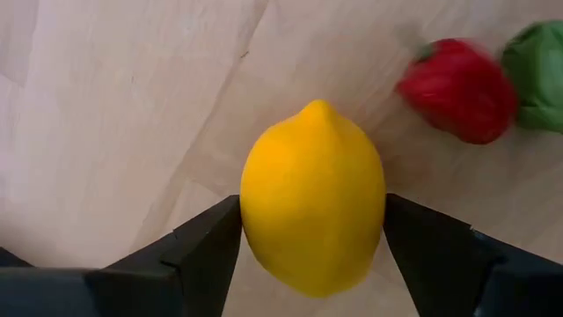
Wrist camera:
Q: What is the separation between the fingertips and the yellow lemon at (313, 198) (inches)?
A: Approximately 1.1 in.
